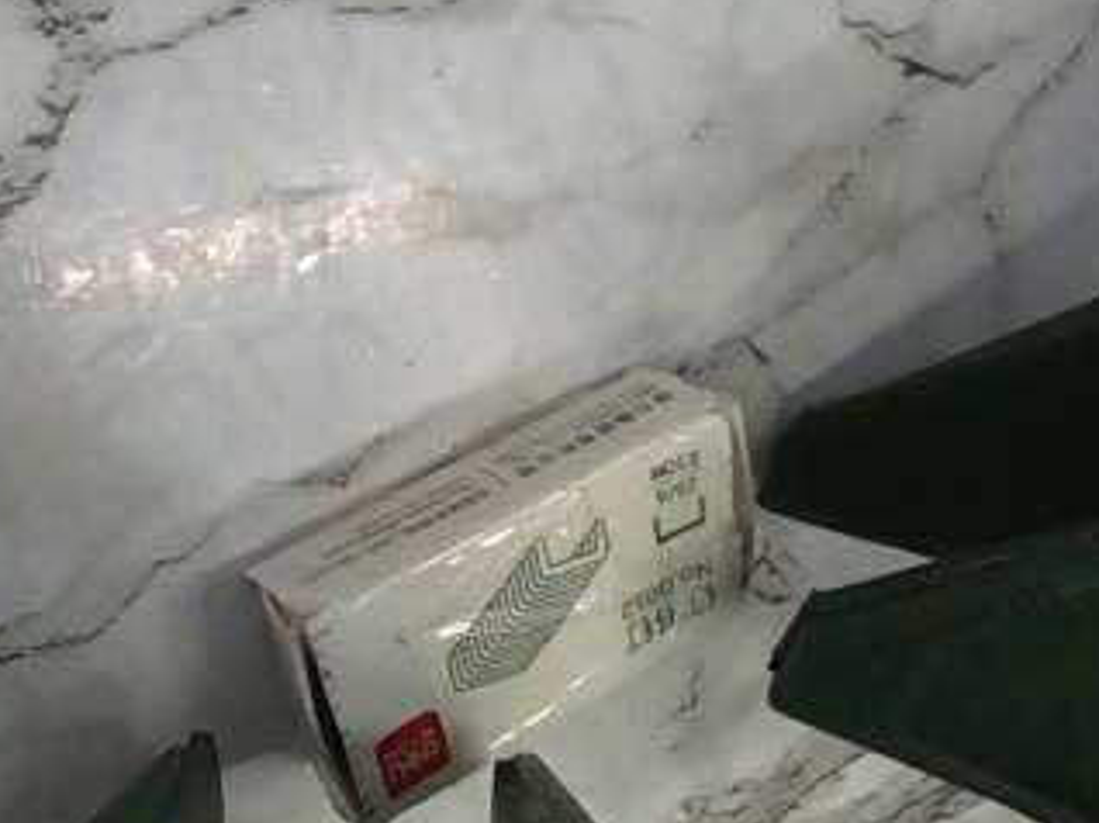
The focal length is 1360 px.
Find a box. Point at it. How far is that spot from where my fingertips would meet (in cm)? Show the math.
Where the fingertips would meet: at (352, 775), depth: about 14.9 cm
Box: at (457, 613), depth: about 14.3 cm
Ahead = object depth - fingertip depth = 14.3 - 14.9 = -0.6 cm
Right of the fingertips: about 1.1 cm
Down from the fingertips: about -1.8 cm
Distance = sqrt(ahead^2 + right^2 + down^2) = sqrt((-0.6)^2 + 1.1^2 + (-1.8)^2) = 2.2 cm
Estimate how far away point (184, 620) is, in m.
0.14
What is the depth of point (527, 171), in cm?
14.3
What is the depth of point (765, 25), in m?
0.15
